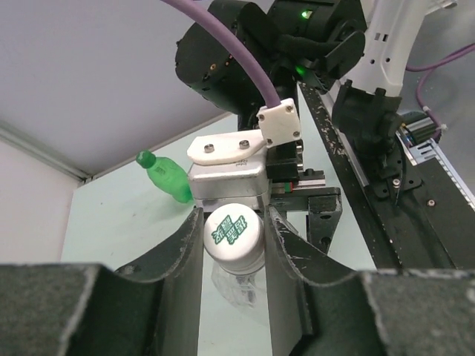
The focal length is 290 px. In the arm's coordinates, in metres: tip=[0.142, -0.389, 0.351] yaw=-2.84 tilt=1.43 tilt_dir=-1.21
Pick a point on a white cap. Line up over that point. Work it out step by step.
White cap: at (233, 239)
Spot straight below the gripper: (236, 214)
Error right in the picture: about 0.003 m
Error up in the picture: about -0.015 m
Picture right, in the arm's axes = (cos(yaw), sin(yaw)) = (cos(-2.84), sin(-2.84)) = (-0.955, -0.297)
Picture up, in the arm's axes = (-sin(yaw), cos(yaw)) = (0.297, -0.955)
Move = error right * picture right + error up * picture up = 0.003 * (-0.955, -0.297) + (-0.015) * (0.297, -0.955) = (-0.007, 0.013) m
Target = tip + move = (0.142, -0.389) + (-0.007, 0.013) = (0.135, -0.376) m
Length of the move = sqrt((-0.007)^2 + 0.013^2) = 0.015 m
Lined up to begin with (within 0.02 m)? 0.015 < 0.02, so yes
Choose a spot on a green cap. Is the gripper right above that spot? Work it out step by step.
Green cap: at (145, 159)
Spot straight below the gripper: (236, 214)
Error right in the picture: about -0.271 m
Error up in the picture: about 0.237 m
Picture right, in the arm's axes = (cos(yaw), sin(yaw)) = (cos(-2.84), sin(-2.84)) = (-0.955, -0.297)
Picture up, in the arm's axes = (-sin(yaw), cos(yaw)) = (0.297, -0.955)
Move = error right * picture right + error up * picture up = -0.271 * (-0.955, -0.297) + 0.237 * (0.297, -0.955) = (0.329, -0.146) m
Target = tip + move = (0.142, -0.389) + (0.329, -0.146) = (0.471, -0.535) m
Length of the move = sqrt(0.329^2 + (-0.146)^2) = 0.360 m
Lined up (within 0.02 m)? 0.360 >= 0.02, so no
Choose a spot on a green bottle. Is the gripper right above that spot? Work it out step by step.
Green bottle: at (168, 177)
Spot straight below the gripper: (236, 214)
Error right in the picture: about -0.268 m
Error up in the picture: about 0.233 m
Picture right, in the arm's axes = (cos(yaw), sin(yaw)) = (cos(-2.84), sin(-2.84)) = (-0.955, -0.297)
Picture up, in the arm's axes = (-sin(yaw), cos(yaw)) = (0.297, -0.955)
Move = error right * picture right + error up * picture up = -0.268 * (-0.955, -0.297) + 0.233 * (0.297, -0.955) = (0.325, -0.143) m
Target = tip + move = (0.142, -0.389) + (0.325, -0.143) = (0.467, -0.532) m
Length of the move = sqrt(0.325^2 + (-0.143)^2) = 0.355 m
Lined up (within 0.02 m)? 0.355 >= 0.02, so no
